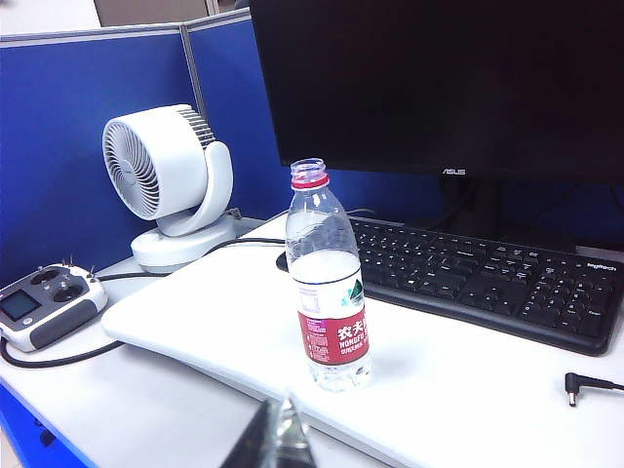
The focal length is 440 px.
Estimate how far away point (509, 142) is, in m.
0.517
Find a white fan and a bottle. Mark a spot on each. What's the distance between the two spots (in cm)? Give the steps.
White fan: pixel (168, 165), depth ≈ 77.4 cm
Bottle: pixel (322, 248), depth ≈ 36.0 cm
Gap in the image plane ≈ 29.4 cm
Depth gap = 77.4 − 36.0 = 41.4 cm
Straight-line distance = √(gap in the image plane² + depth gap²) = √(29.4² + 41.4²) = 50.8 cm
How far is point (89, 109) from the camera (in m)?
0.856
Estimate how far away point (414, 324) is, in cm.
51.8
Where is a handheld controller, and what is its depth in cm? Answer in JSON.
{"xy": [46, 304], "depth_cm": 69.9}
